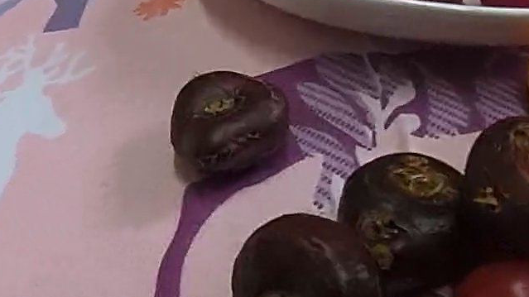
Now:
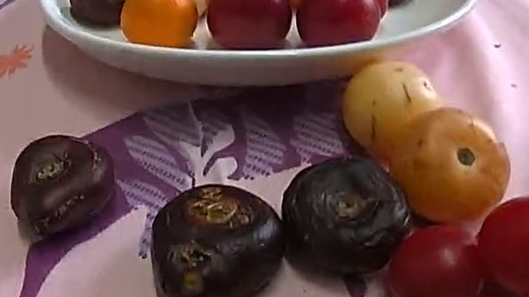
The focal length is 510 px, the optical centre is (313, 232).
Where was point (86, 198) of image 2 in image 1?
[260, 137]
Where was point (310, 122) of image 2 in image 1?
[492, 87]
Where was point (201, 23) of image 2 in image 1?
out of view
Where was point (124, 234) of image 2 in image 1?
[298, 181]
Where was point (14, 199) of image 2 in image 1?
[175, 133]
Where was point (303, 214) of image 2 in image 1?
[497, 180]
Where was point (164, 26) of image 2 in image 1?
out of view
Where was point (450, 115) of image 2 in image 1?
out of view
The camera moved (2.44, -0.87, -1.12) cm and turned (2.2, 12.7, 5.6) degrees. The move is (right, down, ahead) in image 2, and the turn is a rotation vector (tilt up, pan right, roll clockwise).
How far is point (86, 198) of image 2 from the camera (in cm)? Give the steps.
Same point in image 1: (260, 137)
Lens distortion: too large to triangulate
Depth ≈ 16.6 cm
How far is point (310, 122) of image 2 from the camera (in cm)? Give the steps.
Same point in image 1: (492, 87)
Lens distortion: too large to triangulate
Depth ≈ 21.9 cm
